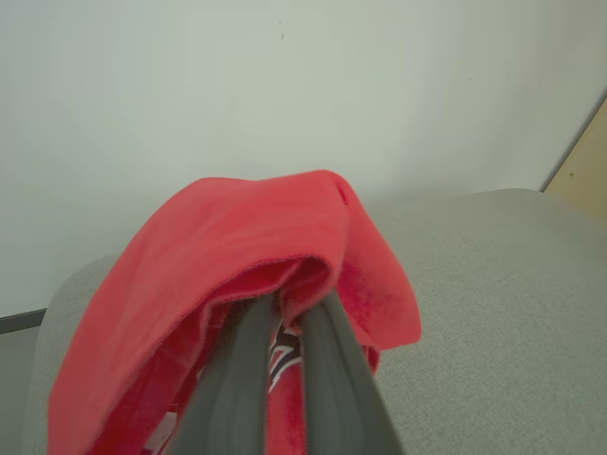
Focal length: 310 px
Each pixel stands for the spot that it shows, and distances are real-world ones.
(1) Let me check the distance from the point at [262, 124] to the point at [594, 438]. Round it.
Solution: About 63 cm
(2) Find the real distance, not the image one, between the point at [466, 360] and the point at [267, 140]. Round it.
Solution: About 52 cm
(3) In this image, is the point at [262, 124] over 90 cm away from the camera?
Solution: No
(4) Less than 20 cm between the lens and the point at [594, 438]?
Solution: No
